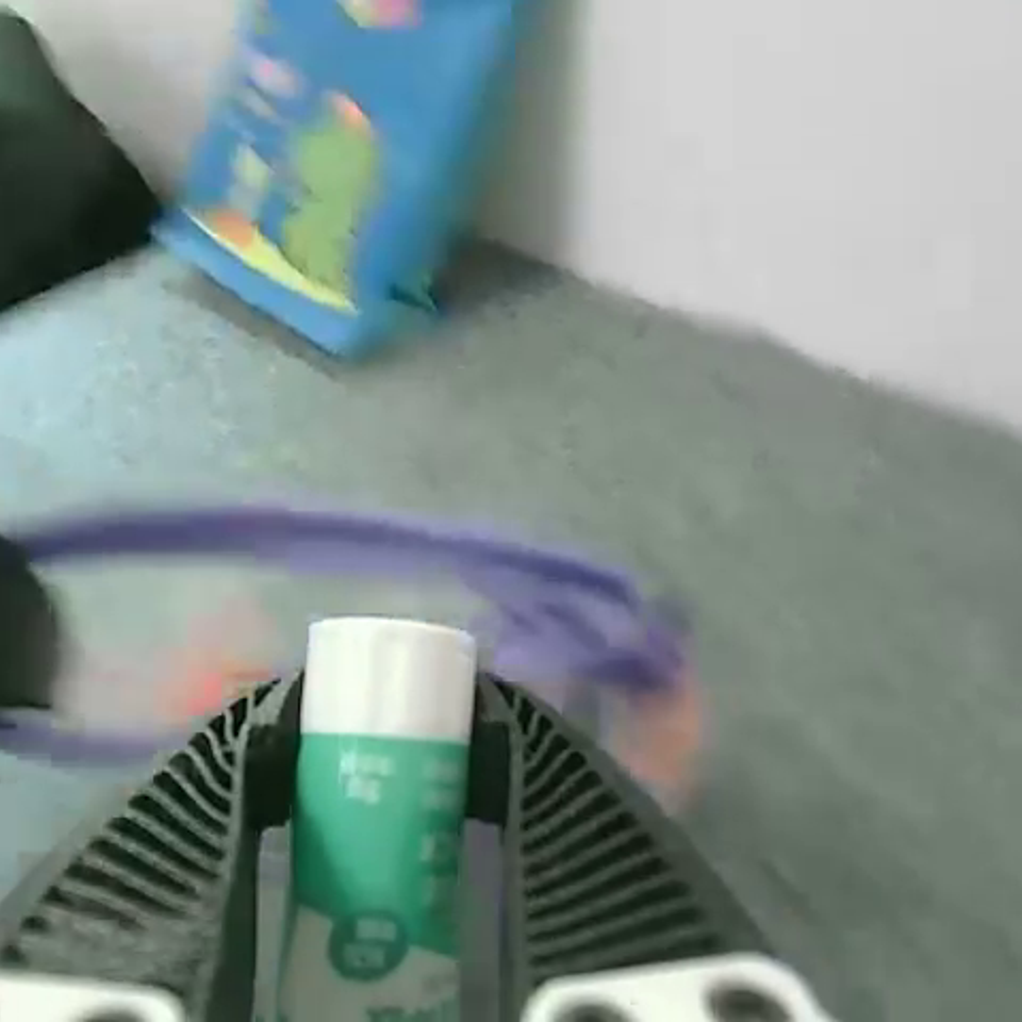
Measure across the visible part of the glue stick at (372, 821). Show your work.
True size ~ 2.1 cm
Opposite edges: (292, 818), (463, 825)
Size in the image = sqrt((463 - 292)**2 + (825 - 818)**2) = 171 px
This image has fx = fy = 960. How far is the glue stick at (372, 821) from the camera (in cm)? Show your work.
Distance from the camera = focal length * true size / size in the image = 960 * 2.1 / 171 = 11.8 cm
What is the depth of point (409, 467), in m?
0.456
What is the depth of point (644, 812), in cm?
9.7
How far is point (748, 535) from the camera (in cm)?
40.3
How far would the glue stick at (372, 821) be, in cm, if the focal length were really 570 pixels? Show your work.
Distance from the camera = focal length * true size / size in the image = 570 * 2.1 / 171 = 7.0 cm
